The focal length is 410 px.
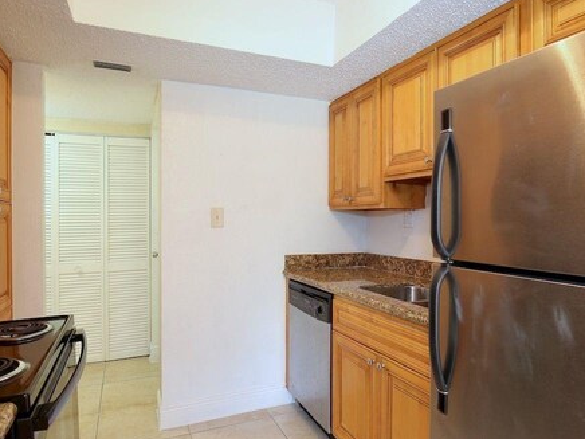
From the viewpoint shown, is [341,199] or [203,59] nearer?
[203,59]

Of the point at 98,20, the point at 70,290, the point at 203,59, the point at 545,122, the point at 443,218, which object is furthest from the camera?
the point at 70,290

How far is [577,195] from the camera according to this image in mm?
857

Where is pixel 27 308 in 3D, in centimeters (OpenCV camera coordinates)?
(-152, 51, 245)

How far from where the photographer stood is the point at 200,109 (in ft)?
8.78

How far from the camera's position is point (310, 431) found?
97.3 inches

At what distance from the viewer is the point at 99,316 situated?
147 inches

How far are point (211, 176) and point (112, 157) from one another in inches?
59.0

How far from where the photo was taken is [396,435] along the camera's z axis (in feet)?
5.54

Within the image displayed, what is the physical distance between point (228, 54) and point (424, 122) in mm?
1079

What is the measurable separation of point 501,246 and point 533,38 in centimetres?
89

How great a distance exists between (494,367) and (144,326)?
345 centimetres

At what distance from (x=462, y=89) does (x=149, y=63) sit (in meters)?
1.78

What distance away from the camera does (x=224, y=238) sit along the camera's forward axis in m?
2.73

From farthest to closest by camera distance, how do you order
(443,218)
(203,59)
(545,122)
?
(203,59) > (443,218) > (545,122)

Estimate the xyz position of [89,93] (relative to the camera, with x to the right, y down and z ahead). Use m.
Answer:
(-1.40, -0.88, 2.91)

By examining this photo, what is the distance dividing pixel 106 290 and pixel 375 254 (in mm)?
2412

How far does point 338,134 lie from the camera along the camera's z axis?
9.35 feet

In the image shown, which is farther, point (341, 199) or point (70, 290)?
point (70, 290)

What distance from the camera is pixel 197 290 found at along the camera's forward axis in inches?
105

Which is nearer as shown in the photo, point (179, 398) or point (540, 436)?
point (540, 436)

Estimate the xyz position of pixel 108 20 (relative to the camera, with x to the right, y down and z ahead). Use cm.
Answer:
(-82, -89, 188)

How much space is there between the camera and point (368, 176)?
2.49m
